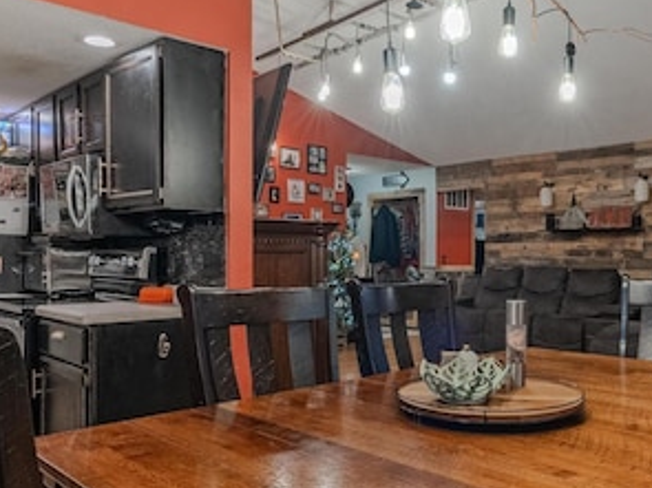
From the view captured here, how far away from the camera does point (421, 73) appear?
21.5ft

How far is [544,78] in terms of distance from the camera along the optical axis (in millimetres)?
5829

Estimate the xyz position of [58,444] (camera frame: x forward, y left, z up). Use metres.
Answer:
(1.31, 0.49, -0.39)

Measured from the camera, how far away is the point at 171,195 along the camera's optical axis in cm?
325

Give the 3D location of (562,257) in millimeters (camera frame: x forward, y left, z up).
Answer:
(7046, -2759, -155)

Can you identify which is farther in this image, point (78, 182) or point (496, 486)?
point (78, 182)

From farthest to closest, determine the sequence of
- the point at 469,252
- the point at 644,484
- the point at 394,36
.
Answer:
the point at 469,252 > the point at 394,36 > the point at 644,484

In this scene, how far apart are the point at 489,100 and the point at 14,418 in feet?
20.9

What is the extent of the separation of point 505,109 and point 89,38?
4.45 metres

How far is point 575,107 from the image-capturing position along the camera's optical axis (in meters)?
6.14

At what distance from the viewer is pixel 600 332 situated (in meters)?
5.55

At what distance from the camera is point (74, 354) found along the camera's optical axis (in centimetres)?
307

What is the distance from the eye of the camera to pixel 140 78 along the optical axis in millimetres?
3379

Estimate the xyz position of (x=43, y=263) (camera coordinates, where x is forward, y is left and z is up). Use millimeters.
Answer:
(4568, 1795, -142)

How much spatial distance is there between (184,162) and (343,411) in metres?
2.09

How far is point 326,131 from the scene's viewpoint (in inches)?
309

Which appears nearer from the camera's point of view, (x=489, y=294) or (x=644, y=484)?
(x=644, y=484)

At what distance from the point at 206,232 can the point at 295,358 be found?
1.71m

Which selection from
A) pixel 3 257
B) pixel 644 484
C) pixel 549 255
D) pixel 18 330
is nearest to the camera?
pixel 644 484

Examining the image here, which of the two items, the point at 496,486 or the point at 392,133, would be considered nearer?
the point at 496,486

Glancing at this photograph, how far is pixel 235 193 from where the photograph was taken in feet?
11.2

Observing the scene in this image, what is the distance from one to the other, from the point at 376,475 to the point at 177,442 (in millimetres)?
447

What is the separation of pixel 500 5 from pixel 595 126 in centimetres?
207
